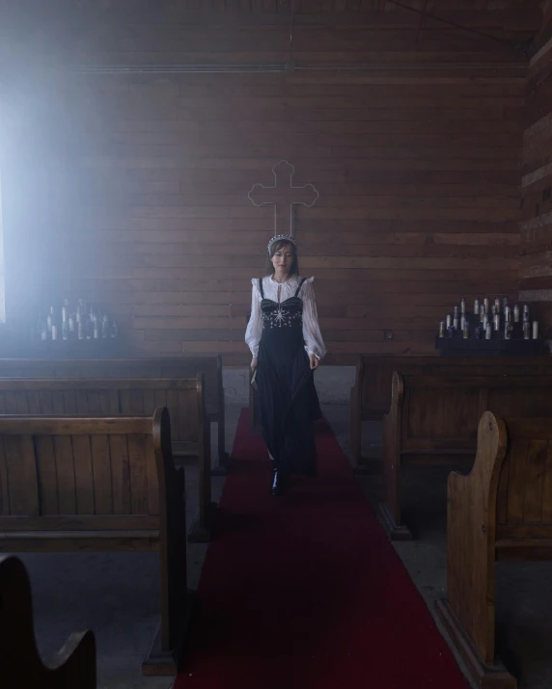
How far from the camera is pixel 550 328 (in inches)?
239

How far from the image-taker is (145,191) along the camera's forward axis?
6.82 m

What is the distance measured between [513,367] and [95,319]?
4.70 m

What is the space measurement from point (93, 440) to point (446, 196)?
19.7 feet

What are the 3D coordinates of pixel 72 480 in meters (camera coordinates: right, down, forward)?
(-0.73, 0.49, 1.99)

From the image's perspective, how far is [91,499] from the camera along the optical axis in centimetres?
200

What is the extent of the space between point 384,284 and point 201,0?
3993 mm

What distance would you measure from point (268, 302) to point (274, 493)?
1248 millimetres

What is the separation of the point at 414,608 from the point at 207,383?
2.34 m

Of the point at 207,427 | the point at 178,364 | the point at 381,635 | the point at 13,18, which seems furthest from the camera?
the point at 13,18

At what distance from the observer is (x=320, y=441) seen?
16.7ft

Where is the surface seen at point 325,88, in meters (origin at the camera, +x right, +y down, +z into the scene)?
(0.61, -3.13, 6.75)

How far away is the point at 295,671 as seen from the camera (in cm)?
189

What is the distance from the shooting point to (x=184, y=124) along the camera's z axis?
6.75 metres

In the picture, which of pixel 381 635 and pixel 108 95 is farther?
pixel 108 95

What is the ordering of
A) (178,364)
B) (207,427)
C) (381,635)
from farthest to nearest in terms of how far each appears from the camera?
(178,364) > (207,427) > (381,635)

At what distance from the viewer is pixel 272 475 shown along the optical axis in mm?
4059

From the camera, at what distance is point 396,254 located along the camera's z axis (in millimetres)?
6902

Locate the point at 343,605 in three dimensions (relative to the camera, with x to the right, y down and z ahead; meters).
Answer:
(0.28, 1.09, 2.30)

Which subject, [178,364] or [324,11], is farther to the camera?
[324,11]

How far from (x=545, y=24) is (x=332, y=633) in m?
6.96

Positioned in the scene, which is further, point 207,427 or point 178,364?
point 178,364

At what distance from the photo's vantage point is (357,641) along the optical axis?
205 centimetres
